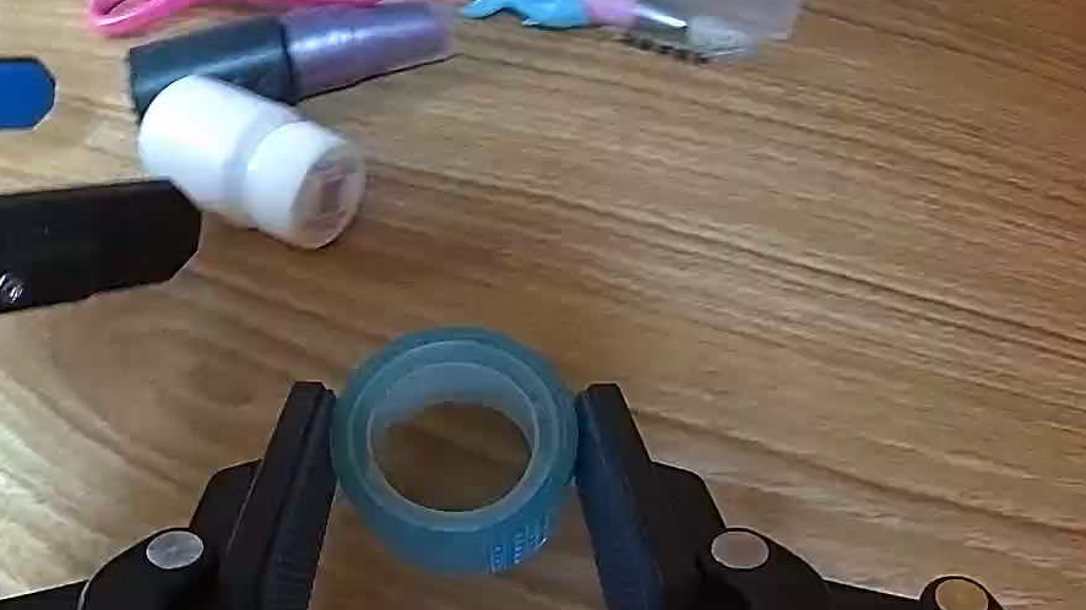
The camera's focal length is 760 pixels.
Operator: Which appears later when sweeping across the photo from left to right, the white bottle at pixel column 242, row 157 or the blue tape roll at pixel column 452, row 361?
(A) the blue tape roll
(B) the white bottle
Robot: (A)
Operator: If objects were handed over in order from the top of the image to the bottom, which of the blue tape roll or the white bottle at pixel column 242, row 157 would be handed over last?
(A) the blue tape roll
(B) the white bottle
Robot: (A)
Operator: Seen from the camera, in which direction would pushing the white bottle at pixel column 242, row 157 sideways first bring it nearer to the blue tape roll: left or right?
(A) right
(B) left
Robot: (A)
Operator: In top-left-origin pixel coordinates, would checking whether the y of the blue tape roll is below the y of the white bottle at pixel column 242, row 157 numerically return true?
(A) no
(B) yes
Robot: (A)
